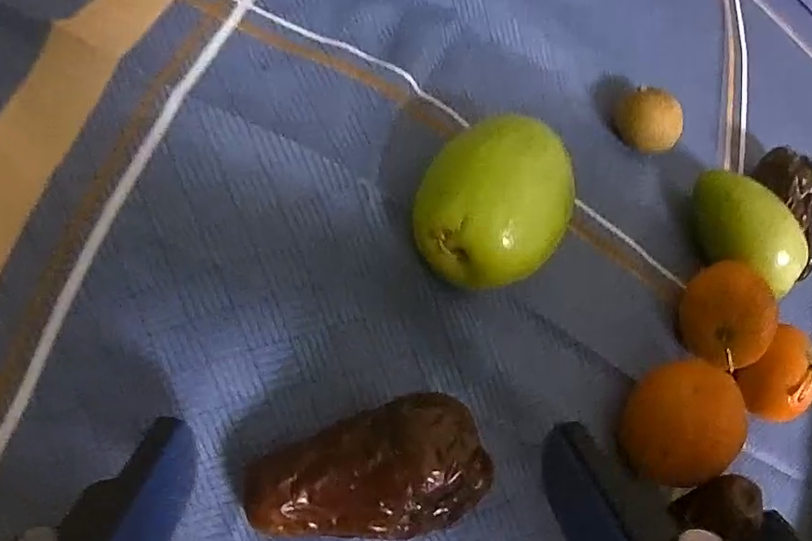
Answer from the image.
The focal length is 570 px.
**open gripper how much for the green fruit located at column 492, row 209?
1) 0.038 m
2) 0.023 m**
1)

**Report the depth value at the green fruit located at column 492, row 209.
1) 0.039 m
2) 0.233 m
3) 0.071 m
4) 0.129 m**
4)

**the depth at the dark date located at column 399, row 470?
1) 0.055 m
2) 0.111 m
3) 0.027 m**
2)

